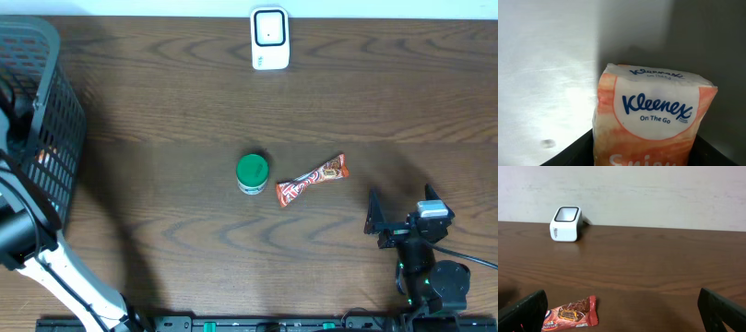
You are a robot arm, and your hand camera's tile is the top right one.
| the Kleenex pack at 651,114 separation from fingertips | 4 cm |
